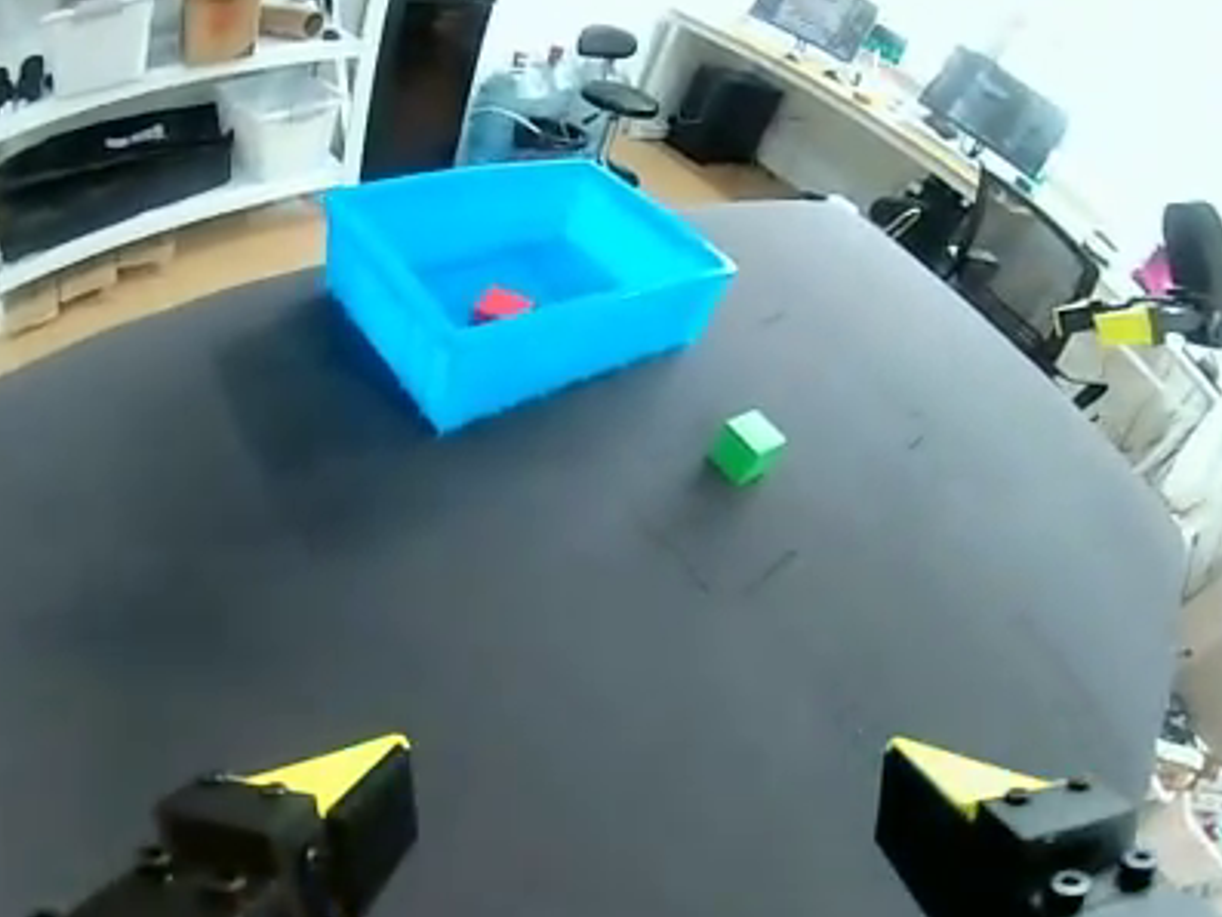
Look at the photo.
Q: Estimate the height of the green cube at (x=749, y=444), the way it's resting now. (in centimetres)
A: 2.8cm.
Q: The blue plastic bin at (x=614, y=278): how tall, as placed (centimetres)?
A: 7.3cm.
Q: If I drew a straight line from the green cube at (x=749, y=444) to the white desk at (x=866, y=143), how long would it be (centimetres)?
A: 289.7cm.
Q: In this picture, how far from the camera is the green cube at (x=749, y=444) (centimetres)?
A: 37.4cm.
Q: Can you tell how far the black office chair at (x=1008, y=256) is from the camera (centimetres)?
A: 146.0cm.
